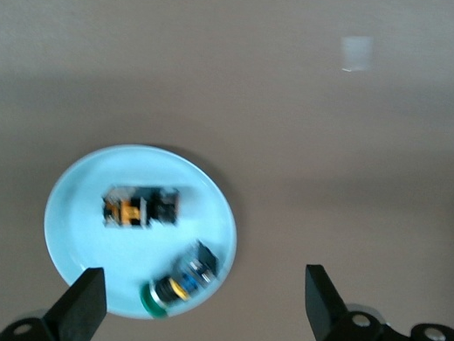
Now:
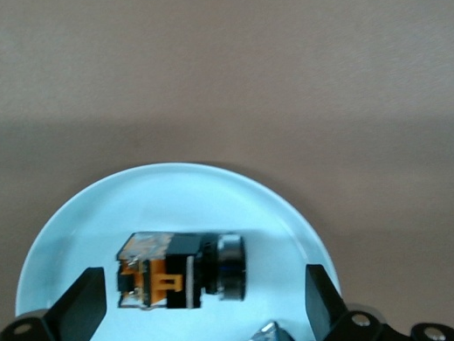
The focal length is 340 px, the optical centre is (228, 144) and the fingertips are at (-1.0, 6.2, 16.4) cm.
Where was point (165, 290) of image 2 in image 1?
[130, 218]
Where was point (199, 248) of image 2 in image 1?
[150, 196]
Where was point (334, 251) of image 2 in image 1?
[236, 201]
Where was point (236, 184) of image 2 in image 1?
[174, 159]
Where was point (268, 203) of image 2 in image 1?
[195, 171]
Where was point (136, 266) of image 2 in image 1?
[114, 205]
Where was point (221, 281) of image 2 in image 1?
[161, 214]
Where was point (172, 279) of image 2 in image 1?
[135, 212]
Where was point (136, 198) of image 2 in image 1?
[115, 165]
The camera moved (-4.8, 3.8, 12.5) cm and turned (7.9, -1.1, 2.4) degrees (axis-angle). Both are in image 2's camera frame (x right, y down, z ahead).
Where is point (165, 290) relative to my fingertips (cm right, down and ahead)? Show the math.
Same point in image 1: (130, 218)
Lens distortion: small
With the camera's turn undone = (130, 218) rotated by (-7.9, 1.1, -2.4) degrees = (137, 273)
Disparity in x = 137 − 165 = -28 px
Pixels from centre = 137 − 228 = -91 px
Depth = (focal length × move right − pixels from centre × move ahead) / disparity = (340 × (-4.8) − (-91) × 12.5) / (-28) = (-1632 − (-1137.5)) / (-28) = -494.5 / (-28) = 17.7 cm
Right of the camera = (x − centre x) × depth / focal length = (165 − 228) × 17.7 / 340 = -3.3 cm
Down from the camera = (y − centre y) × depth / focal length = (290 − 144) × 17.7 / 340 = 7.6 cm
Offset = (right, down, depth) − fingertips = (-3.3, 7.6, 17.7) − (-1.0, 6.2, 16.4) = (-2.3, 1.4, 1.3) cm
Between the fingers? maybe
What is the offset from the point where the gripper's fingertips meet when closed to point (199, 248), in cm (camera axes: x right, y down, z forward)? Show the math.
Same point in image 1: (150, 196)
Lens distortion: small
With the camera's turn undone = (150, 196) rotated by (-7.9, 1.1, -2.4) degrees = (158, 248)
Disparity in x = 158 − 199 = -41 px
Pixels from centre = 158 − 228 = -70 px
Depth = (focal length × move right − pixels from centre × move ahead) / disparity = (340 × (-4.8) − (-70) × 12.5) / (-41) = (-1632 − (-875)) / (-41) = -757 / (-41) = 18.5 cm
Right of the camera = (x − centre x) × depth / focal length = (199 − 228) × 18.5 / 340 = -1.6 cm
Down from the camera = (y − centre y) × depth / focal length = (248 − 144) × 18.5 / 340 = 5.7 cm
Offset = (right, down, depth) − fingertips = (-1.6, 5.7, 18.5) − (-1.0, 6.2, 16.4) = (-0.6, -0.5, 2.1) cm
Between the fingers? no
